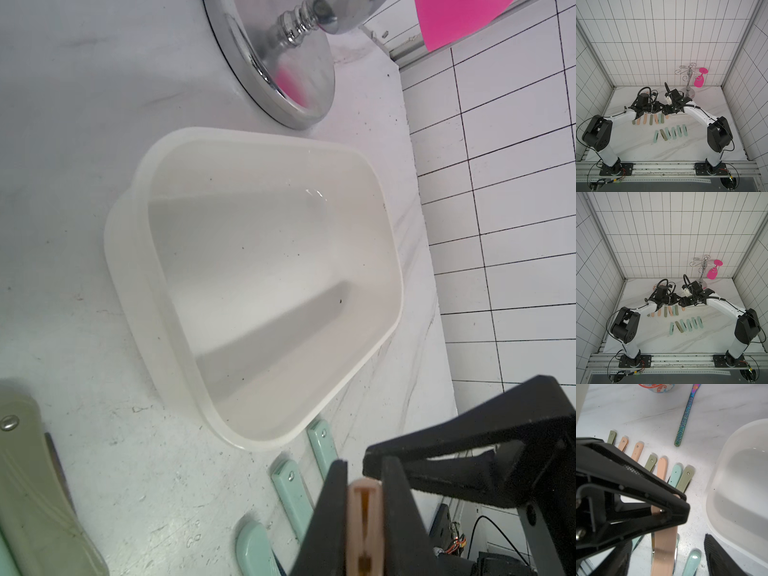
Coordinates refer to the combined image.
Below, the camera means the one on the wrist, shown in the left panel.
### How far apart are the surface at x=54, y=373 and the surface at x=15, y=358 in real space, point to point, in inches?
Best guess: 0.6in.

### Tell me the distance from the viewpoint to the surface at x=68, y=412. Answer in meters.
I'd say 0.178m.

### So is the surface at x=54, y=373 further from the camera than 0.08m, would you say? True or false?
true

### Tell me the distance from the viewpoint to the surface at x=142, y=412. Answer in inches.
The camera is 7.9in from the surface at x=142, y=412.

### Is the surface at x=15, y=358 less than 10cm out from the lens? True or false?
false

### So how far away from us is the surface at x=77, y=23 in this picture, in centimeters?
It's 20.2cm away.

